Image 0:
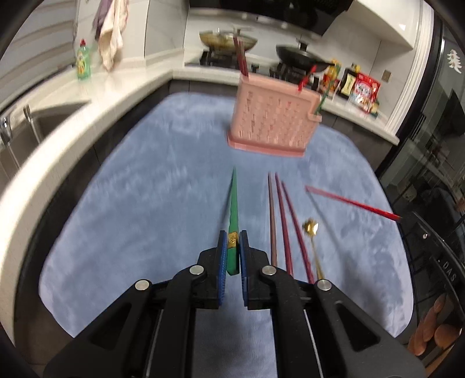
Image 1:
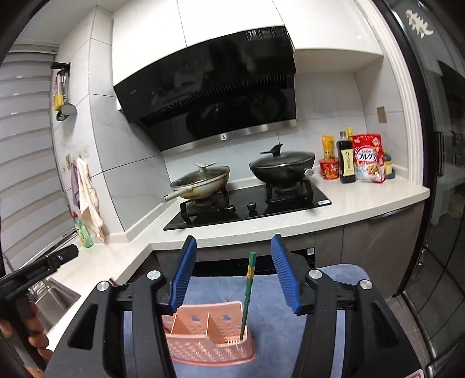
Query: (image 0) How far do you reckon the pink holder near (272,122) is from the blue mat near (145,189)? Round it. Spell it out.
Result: twenty-six centimetres
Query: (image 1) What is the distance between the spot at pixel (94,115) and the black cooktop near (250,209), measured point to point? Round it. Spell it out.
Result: eighty-six centimetres
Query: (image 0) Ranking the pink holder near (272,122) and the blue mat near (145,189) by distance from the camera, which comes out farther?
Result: the pink holder
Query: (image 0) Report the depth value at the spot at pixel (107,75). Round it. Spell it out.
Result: fifty-two centimetres
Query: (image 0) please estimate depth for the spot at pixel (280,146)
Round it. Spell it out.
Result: thirty-seven centimetres
